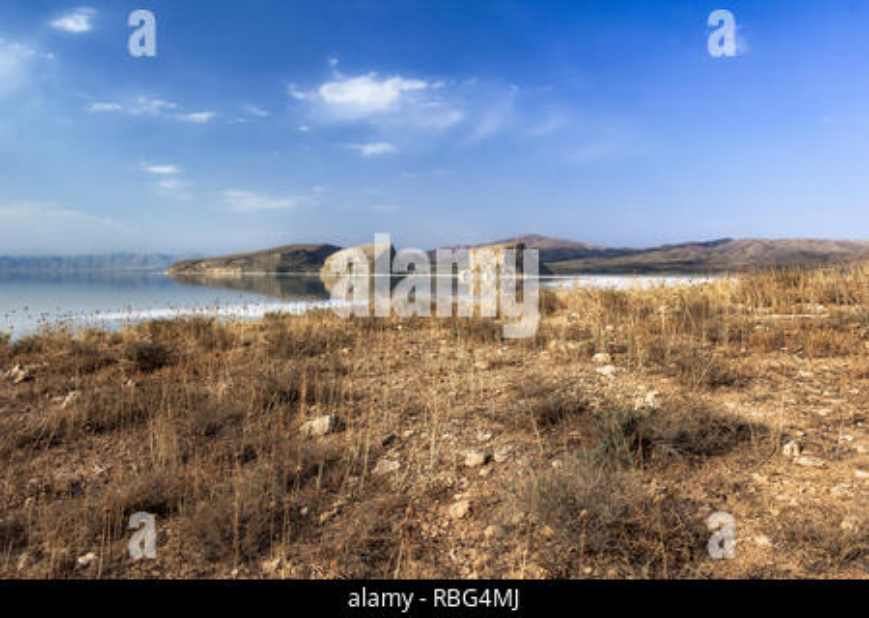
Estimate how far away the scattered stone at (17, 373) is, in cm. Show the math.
Edge pixels: (6, 373), (31, 373)
True size: about 32.3 cm
Apparent size = 31 - 6 = 25 px
Focal length: about 470 px
Depth = focal length * true size / apparent size = 470 * 32.3 / 25 = 607.2 cm
